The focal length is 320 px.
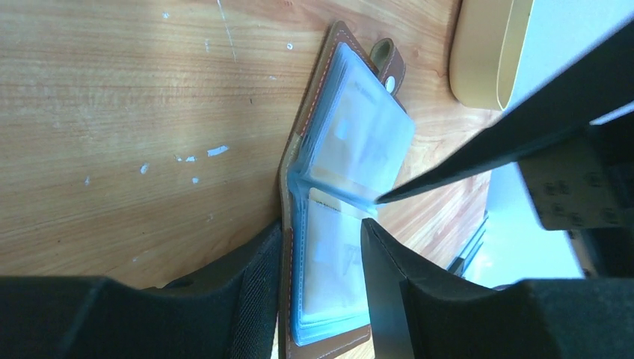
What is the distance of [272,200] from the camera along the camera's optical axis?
14.5 cm

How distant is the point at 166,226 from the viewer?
0.350ft

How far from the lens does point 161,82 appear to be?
9.6 centimetres

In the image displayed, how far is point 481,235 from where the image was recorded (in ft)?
2.12

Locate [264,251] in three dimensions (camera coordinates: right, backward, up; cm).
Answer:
(-1.9, -10.4, -2.2)

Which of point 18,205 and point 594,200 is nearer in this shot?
point 18,205

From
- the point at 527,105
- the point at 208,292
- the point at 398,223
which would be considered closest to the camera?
the point at 208,292

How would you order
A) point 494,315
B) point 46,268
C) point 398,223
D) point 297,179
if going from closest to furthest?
point 494,315 → point 46,268 → point 297,179 → point 398,223

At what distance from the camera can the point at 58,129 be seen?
0.258 feet

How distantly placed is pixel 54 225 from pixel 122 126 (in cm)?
3.1

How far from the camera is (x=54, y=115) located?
78 mm

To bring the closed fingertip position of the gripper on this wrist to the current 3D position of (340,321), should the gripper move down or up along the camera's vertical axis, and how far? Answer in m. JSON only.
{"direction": "down", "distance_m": 0.052}

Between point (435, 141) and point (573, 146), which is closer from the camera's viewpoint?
point (573, 146)

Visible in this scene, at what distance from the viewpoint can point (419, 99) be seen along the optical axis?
0.831 feet

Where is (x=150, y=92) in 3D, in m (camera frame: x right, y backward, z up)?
(-0.051, -0.094, 0.027)

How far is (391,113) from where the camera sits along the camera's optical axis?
0.617 feet

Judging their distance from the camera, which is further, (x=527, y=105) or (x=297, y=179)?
(x=297, y=179)

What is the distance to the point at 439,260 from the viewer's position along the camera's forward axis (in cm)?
41.2

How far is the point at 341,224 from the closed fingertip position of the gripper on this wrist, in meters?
0.02

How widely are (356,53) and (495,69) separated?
15.7 centimetres

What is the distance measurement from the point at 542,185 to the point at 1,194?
0.654ft

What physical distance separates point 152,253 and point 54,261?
0.03 m

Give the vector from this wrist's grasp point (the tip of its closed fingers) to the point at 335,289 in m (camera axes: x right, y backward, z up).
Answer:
(0.007, -0.010, -0.034)

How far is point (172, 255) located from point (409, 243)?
23.7 cm

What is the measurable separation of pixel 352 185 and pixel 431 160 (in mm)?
162

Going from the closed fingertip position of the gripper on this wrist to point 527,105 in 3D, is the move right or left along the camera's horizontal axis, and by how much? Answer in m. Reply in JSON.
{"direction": "right", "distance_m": 0.075}

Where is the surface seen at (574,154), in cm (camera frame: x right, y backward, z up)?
(10.6, -13.4, 1.2)
